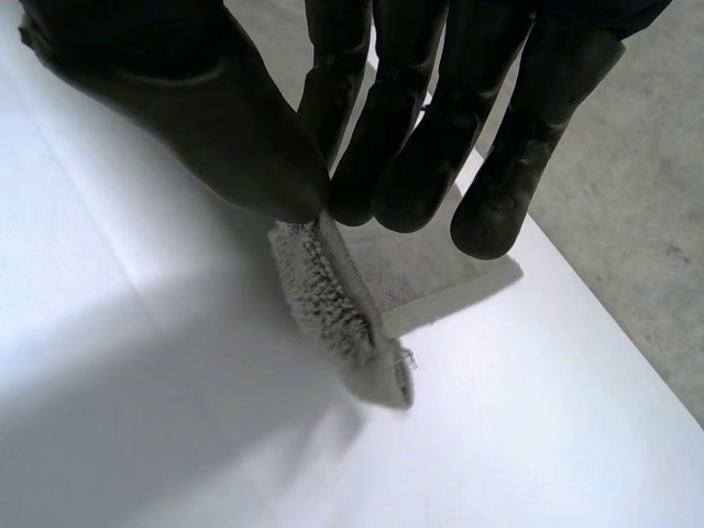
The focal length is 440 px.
As seen in the photo, which lies farther from the camera: the spot at <173, 484> or the spot at <130, 309>? Tell me briefly.
Answer:
The spot at <130, 309>, it's more distant.
Can you tell how far the spot at <75, 149> is from the camera? A rough figure will do. Tell me briefly.
Answer:
It's 22 cm away.
how far away is the spot at <604, 178> from the camera in this shot
A rough figure will do. Tell me briefly.
Answer:
Depth: 55 cm.
Say the depth of the spot at <419, 330>. A rough figure will do. Tell me briefly.
Answer:
That's 30 cm.
i need the depth for the spot at <196, 453>
A rough figure will do. Tell me briefly.
Answer:
Roughly 17 cm from the viewpoint.
Need depth of the spot at <45, 395> from the camera. A rough figure will do. Tell me briefly.
Answer:
I'd estimate 15 cm.
